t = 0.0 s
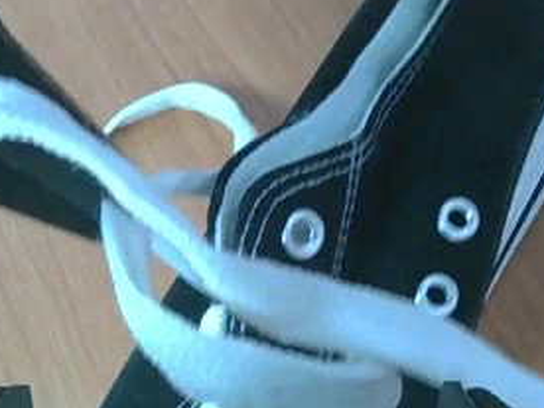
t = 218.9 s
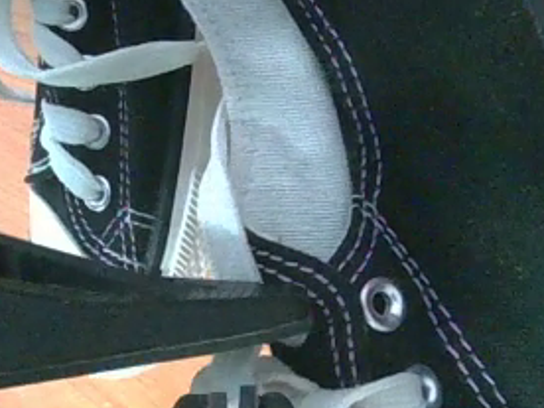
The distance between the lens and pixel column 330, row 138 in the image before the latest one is 171 millimetres.
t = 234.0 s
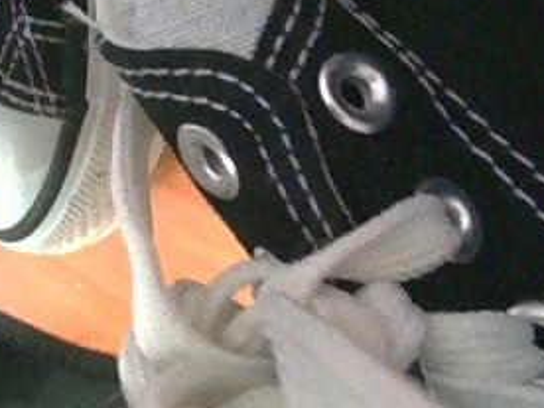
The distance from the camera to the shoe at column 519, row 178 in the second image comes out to 129 millimetres.
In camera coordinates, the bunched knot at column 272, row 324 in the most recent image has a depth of 87 millimetres.
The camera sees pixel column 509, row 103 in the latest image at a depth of 82 millimetres.
